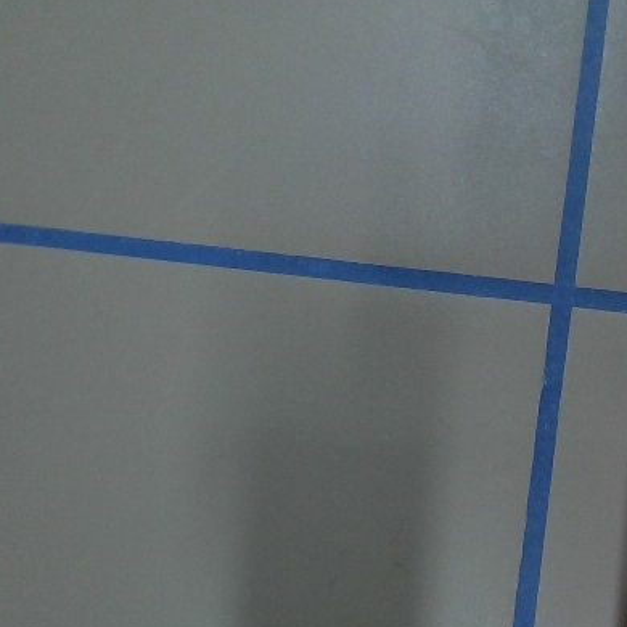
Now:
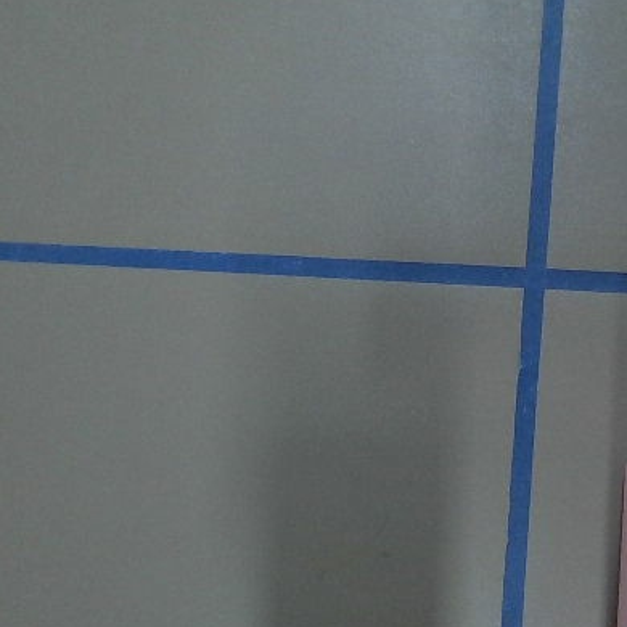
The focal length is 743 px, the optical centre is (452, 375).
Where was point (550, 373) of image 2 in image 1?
[573, 391]
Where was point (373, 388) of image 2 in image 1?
[395, 396]
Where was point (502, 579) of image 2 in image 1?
[515, 594]
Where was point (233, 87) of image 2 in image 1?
[268, 83]
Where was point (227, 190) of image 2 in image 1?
[256, 187]
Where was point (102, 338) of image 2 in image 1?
[120, 330]
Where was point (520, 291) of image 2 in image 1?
[547, 307]
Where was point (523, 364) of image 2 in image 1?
[547, 380]
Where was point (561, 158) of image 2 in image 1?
[596, 177]
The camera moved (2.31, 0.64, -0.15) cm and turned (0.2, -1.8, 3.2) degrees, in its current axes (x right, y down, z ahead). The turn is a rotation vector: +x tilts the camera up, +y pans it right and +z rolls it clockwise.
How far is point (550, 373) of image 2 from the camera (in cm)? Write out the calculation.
Match in image 1: (573, 391)
Lens distortion: small
With the camera's turn undone = (573, 391) rotated by (-0.2, 1.8, -3.2) degrees = (598, 386)
Parallax in x = 598 - 550 = 48 px
Pixels from centre = 598 - 452 = 146 px
Depth = (focal length * move right - pixels from centre * move ahead) / parallax = (743 * 2.31 - 146 * (-0.15)) / 48 = (1716.33 - (-21.9)) / 48 = 1738.23 / 48 = 36.2 cm
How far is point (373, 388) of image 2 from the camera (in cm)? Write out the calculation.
Match in image 1: (395, 396)
Lens distortion: small
With the camera's turn undone = (395, 396) rotated by (-0.2, 1.8, -3.2) degrees = (420, 401)
Parallax in x = 420 - 373 = 47 px
Pixels from centre = 420 - 452 = -32 px
Depth = (focal length * move right - pixels from centre * move ahead) / parallax = (743 * 2.31 - (-32) * (-0.15)) / 47 = (1716.33 - 4.8) / 47 = 1711.53 / 47 = 36.4 cm
